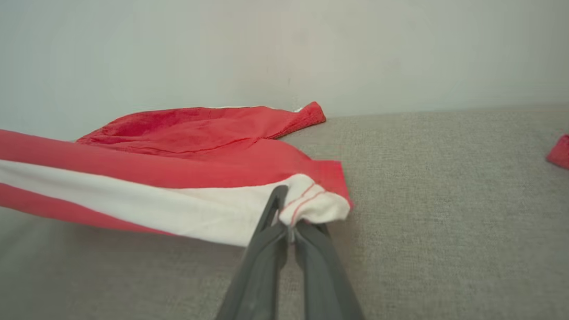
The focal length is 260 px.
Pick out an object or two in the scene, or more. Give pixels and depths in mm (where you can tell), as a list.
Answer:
- pale wall [300, 41]: 431 mm
- garment [200, 130]

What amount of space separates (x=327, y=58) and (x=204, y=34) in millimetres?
218

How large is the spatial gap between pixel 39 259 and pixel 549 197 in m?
0.396

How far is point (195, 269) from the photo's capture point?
0.168 metres

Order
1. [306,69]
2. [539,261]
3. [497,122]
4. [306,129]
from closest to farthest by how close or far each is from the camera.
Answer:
[539,261]
[497,122]
[306,129]
[306,69]

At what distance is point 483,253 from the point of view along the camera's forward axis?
4.98 inches

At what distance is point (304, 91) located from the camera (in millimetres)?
475

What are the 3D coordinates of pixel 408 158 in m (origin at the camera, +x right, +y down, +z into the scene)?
(0.104, -0.001, 0.208)

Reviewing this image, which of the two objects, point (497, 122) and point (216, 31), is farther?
point (216, 31)

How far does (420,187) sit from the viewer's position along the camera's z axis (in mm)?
177

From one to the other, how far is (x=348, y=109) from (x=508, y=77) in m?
0.246

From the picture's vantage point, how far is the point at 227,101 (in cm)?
53.2

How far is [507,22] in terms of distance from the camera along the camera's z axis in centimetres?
33.6

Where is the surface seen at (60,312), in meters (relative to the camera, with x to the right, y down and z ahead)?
(-0.155, 0.105, 0.168)

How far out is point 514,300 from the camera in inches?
4.12

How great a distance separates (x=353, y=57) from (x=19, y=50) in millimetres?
751

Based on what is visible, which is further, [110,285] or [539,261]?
[110,285]

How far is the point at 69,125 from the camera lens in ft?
2.343
